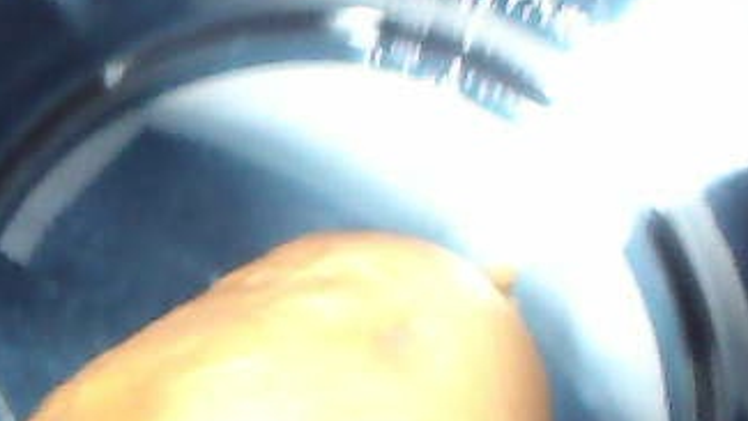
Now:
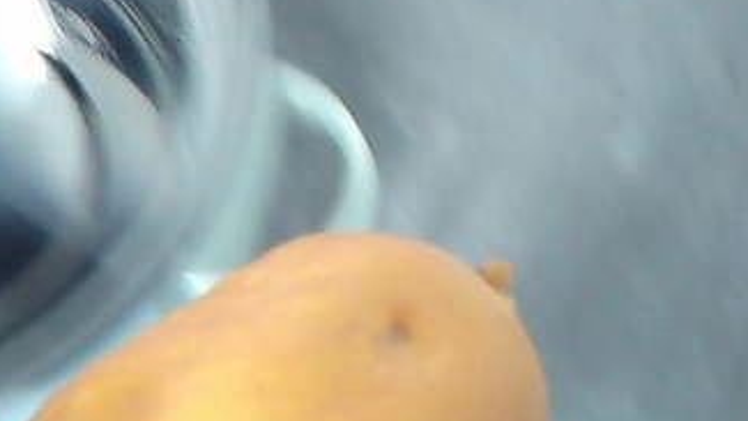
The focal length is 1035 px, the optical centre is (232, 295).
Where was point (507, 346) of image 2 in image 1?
moved
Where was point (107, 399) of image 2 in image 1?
moved
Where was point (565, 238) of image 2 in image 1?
out of view
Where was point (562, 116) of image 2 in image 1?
out of view
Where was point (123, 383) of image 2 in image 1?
moved
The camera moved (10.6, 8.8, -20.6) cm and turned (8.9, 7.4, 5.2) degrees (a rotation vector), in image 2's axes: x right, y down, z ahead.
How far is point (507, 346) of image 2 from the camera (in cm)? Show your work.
Same point in image 1: it moved, so can't triangulate
Estimated depth: about 12.9 cm
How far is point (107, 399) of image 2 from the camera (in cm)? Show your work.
Same point in image 1: it moved, so can't triangulate
Estimated depth: about 11.5 cm
